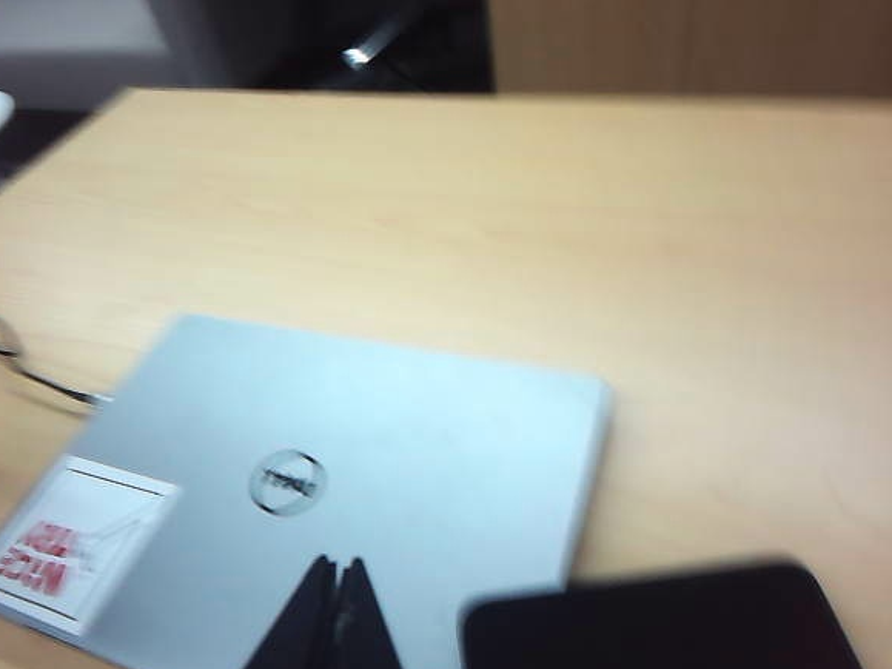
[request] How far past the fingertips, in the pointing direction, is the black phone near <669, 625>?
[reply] 13.9 cm
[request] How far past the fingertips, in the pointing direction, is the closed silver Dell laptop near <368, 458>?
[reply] 23.9 cm
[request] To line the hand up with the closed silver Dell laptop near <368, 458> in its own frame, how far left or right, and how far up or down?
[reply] Left 1.9 cm; down 20.0 cm
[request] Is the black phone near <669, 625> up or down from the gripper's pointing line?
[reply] Down
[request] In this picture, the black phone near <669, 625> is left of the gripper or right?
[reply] Right
